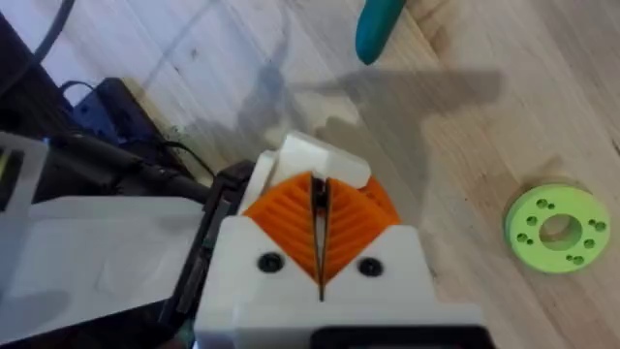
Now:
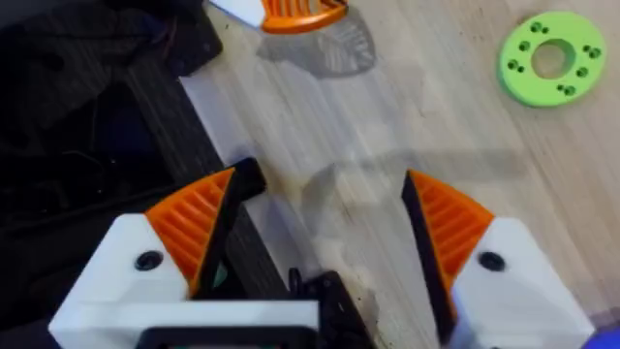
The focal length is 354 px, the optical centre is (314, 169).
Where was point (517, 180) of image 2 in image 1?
[530, 330]
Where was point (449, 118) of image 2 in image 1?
[460, 278]
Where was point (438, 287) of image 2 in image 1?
on the gripper
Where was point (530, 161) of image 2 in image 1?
[541, 313]
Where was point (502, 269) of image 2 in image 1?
on the gripper
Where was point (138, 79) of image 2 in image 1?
hidden
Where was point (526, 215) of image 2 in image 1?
out of view
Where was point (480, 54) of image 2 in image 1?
[486, 218]
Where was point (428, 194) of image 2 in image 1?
on the gripper
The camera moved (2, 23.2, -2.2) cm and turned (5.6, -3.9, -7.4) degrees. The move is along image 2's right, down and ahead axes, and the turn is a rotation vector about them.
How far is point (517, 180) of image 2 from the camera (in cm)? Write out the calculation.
In image 1: (530, 330)
Lens distortion: small
Corrected for the turn = (530, 330) rotated by (-5.6, 3.9, 7.4) degrees = (551, 414)
Parallax in y = 414 - 180 = 234 px
Pixels from centre = 414 - 169 = 245 px
Depth = (focal length * move down - pixels from centre * move ahead) / parallax = (354 * 23.2 - 245 * (-2.2)) / 234 = (8212.8 - (-539)) / 234 = 8751.8 / 234 = 37.4 cm
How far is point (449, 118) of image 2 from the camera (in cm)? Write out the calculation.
In image 1: (460, 278)
Lens distortion: small
Corrected for the turn = (460, 278) rotated by (-5.6, 3.9, 7.4) degrees = (477, 342)
Parallax in y = 342 - 118 = 224 px
Pixels from centre = 342 - 169 = 173 px
Depth = (focal length * move down - pixels from centre * move ahead) / parallax = (354 * 23.2 - 173 * (-2.2)) / 224 = (8212.8 - (-380.6)) / 224 = 8593.4 / 224 = 38.4 cm
